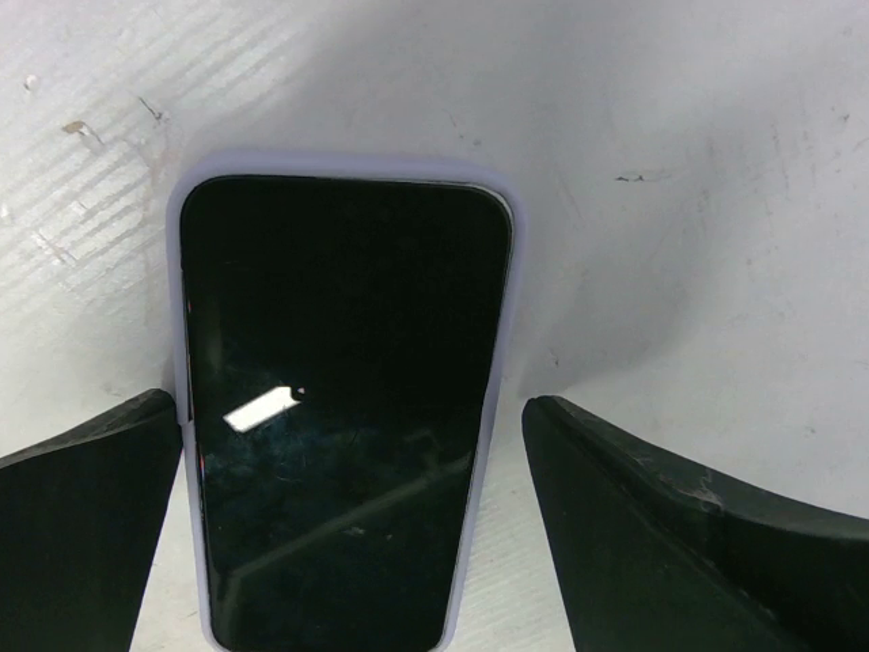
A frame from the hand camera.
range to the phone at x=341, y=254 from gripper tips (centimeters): 4
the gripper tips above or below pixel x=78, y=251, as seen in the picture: below
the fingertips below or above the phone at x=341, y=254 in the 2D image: below
